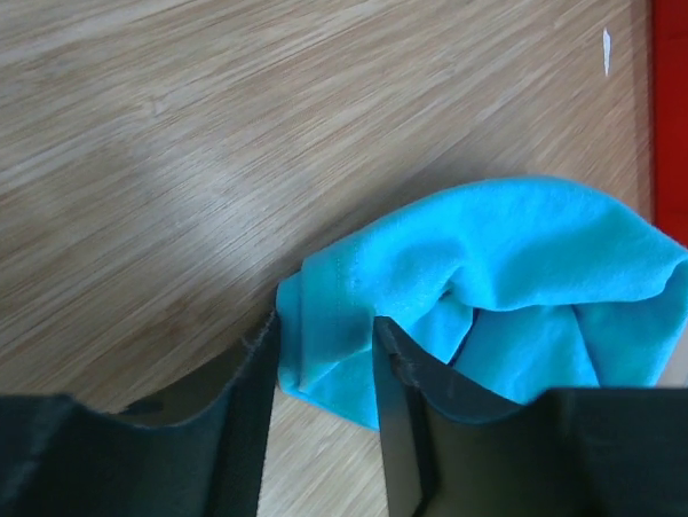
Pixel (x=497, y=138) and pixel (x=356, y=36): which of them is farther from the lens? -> pixel (x=497, y=138)
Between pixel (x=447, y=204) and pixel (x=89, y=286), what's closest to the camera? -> pixel (x=89, y=286)
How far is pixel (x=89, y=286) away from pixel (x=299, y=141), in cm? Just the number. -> 7.6
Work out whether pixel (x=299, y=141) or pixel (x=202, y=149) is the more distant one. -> pixel (x=299, y=141)
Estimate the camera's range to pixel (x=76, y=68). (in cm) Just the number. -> 10.4
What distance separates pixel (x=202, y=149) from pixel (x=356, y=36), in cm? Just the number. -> 7.1
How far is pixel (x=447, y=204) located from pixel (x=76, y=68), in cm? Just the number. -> 12.2
